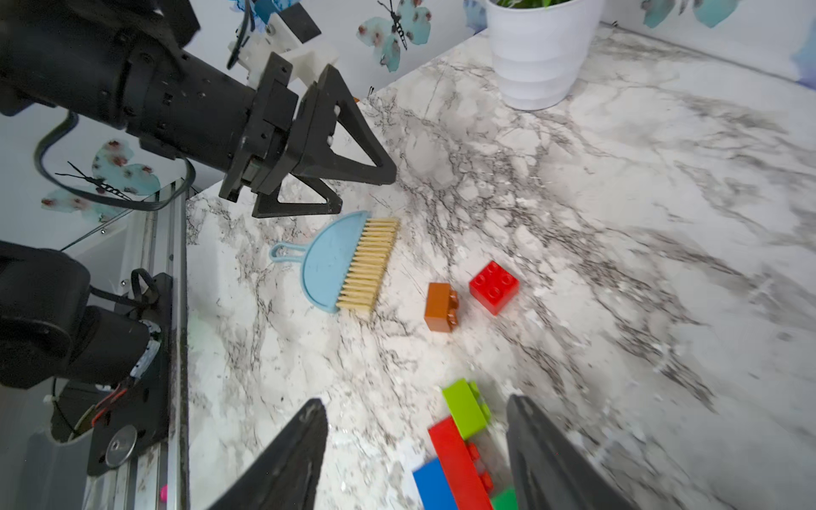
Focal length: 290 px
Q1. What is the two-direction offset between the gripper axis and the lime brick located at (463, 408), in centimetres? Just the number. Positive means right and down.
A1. [3.5, 8.8]

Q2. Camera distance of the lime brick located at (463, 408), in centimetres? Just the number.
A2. 19.6

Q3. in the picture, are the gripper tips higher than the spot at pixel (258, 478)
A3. Yep.

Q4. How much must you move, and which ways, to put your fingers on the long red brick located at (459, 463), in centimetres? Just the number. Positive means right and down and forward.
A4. [3.0, 10.6, 4.5]

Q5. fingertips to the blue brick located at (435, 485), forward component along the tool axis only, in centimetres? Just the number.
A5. 3.8

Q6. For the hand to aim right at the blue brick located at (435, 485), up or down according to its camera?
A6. down

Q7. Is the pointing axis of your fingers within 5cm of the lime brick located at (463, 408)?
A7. Nope.

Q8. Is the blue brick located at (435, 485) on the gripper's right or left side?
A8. right

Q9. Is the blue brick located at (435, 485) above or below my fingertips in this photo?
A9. Below.

